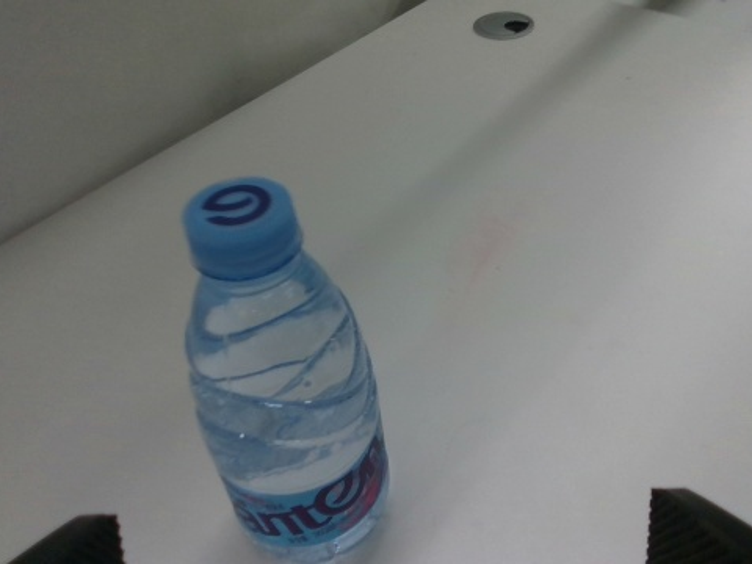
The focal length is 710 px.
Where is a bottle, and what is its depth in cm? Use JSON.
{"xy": [326, 484], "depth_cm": 23.5}
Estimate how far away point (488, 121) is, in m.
0.504
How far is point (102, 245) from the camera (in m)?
0.438
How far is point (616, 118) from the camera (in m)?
0.499
